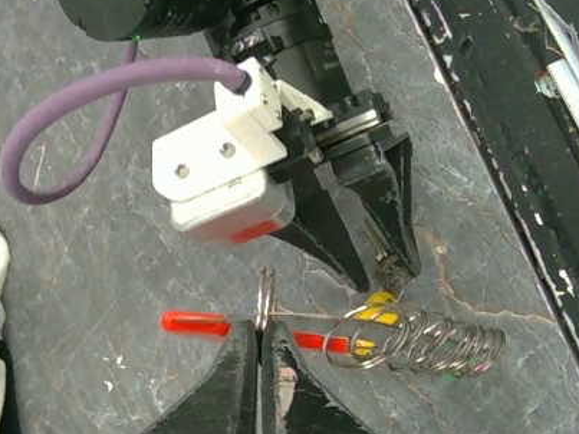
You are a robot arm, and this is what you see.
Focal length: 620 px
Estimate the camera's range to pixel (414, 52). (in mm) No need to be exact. about 410 millimetres
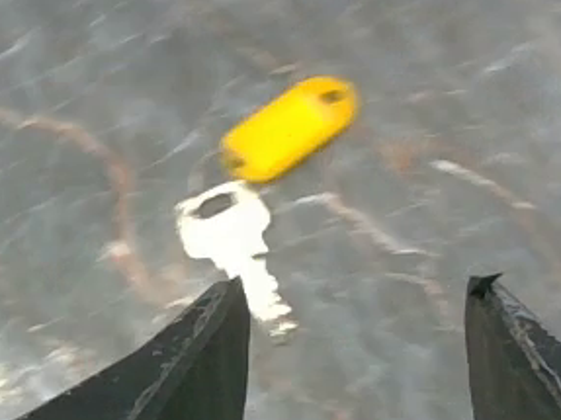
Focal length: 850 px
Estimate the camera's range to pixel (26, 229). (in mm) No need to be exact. about 260 millimetres
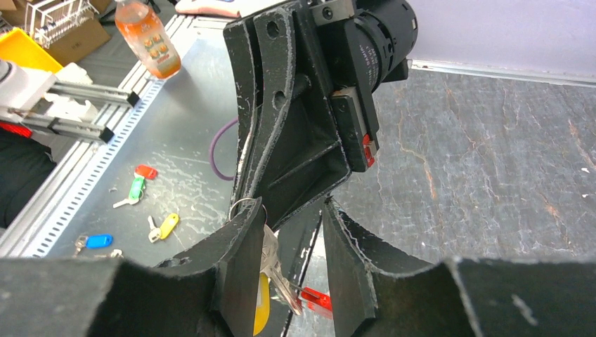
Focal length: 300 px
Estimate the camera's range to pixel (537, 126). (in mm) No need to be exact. about 530 millimetres
